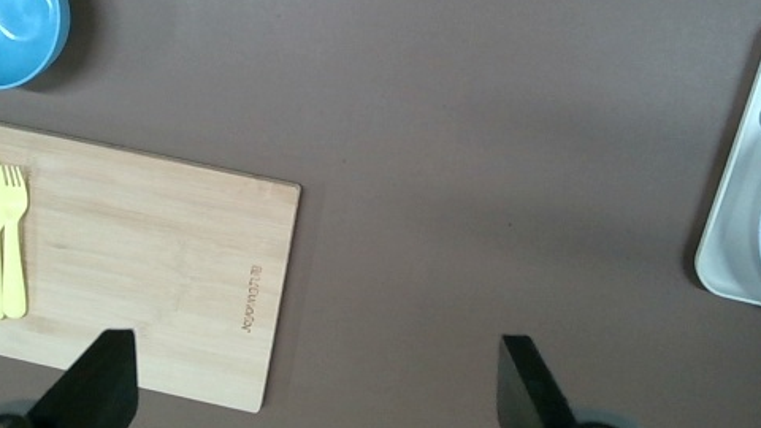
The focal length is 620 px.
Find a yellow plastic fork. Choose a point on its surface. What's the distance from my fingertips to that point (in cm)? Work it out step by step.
Where the fingertips would meet: pixel (318, 369), depth ≈ 16.4 cm
Yellow plastic fork: pixel (15, 189), depth ≈ 58.9 cm
Forward = object depth − fingertip depth = 58.9 − 16.4 = 42.5 cm
Right of the fingertips ≈ -31.9 cm
Down from the fingertips ≈ -1.1 cm
Distance = √(forward² + right² + down²) = √(42.5² + (-31.9)² + (-1.1)²) = 53.2 cm
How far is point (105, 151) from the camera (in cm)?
58.0
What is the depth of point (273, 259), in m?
0.586
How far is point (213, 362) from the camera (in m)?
0.608
